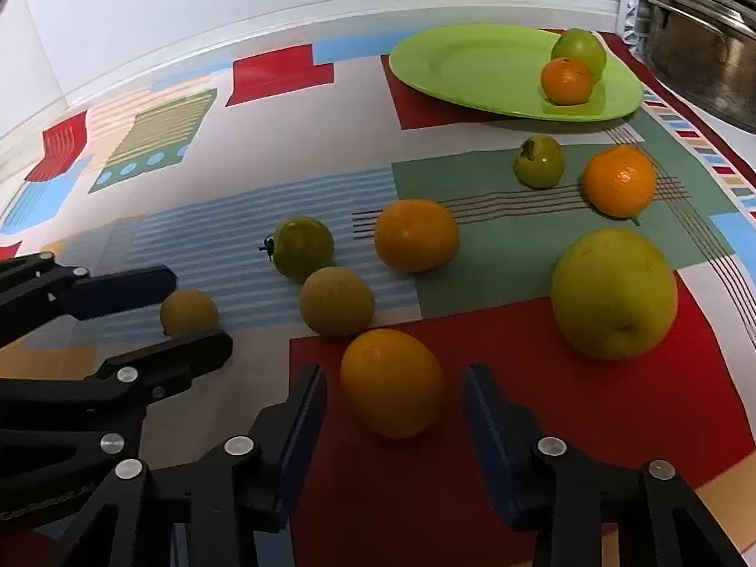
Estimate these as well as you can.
Input: Someone wants to drag the orange located at (414, 231) to the green apple located at (613, 282). Do they drag it right or left in the picture?
A) left
B) right
Output: B
Input: Hey, quick question: would the orange located at (414, 231) be too wide for the gripper if the fingers open to 0.07 metres?
A) No
B) Yes
Output: A
Input: Which way does the lime-green plate located at (488, 66) need to move relative to the camera to reach the green apple located at (613, 282), farther or closer?
A) closer
B) farther
Output: A
Input: Measured from the camera, is the lime-green plate located at (488, 66) closer or farther than the orange located at (414, 231)?
A) farther
B) closer
Output: A
Input: To be placed on the lime-green plate located at (488, 66), does the orange located at (414, 231) have to go down or up in the frame?
A) down
B) up
Output: B
Input: If the green apple located at (613, 282) were slid to the lime-green plate located at (488, 66), which way would it move in the image, down or up?
A) up
B) down
Output: A
